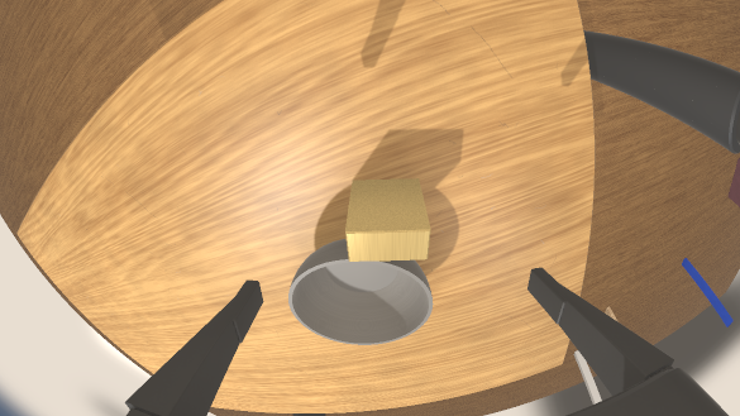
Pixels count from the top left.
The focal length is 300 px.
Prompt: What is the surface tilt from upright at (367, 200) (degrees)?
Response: 0

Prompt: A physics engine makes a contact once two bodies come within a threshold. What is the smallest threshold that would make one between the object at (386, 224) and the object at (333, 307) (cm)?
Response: 0.4

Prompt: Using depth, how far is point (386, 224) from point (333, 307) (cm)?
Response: 12.1

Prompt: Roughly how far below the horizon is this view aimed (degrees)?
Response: 55

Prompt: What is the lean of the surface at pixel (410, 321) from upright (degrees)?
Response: 7

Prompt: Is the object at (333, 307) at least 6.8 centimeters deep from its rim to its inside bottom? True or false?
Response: False

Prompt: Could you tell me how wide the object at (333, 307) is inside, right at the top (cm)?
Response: 9.5

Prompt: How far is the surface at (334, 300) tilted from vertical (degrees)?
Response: 40

